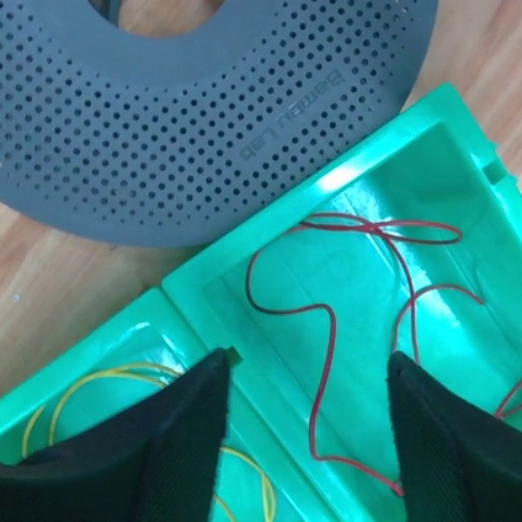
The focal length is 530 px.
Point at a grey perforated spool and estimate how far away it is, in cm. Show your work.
Pixel: (134, 136)
Endpoints: (142, 37), (142, 244)
Span in pixels = 244 - 37 = 207 px
Actual span: about 7.0 cm
Distance = focal length * actual span / span in pixels = 530 * 7.0 / 207 = 17.9 cm
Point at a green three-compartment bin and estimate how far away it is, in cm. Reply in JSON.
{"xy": [424, 172], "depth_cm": 22.0}
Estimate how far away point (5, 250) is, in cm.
24.7
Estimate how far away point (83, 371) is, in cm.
17.9
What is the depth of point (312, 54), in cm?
18.6
